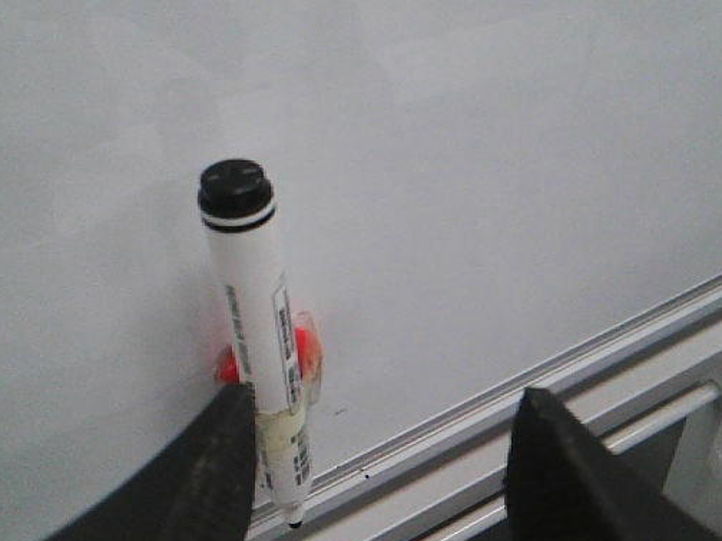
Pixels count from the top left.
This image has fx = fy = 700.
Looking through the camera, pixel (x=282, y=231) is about 18 cm away.
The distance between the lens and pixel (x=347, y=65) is 16 cm.
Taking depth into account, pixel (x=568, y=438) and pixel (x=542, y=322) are 17 cm apart.
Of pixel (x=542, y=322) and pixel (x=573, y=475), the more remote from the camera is pixel (x=542, y=322).
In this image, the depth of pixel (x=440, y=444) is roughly 27 cm.
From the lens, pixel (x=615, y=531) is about 7 cm away.
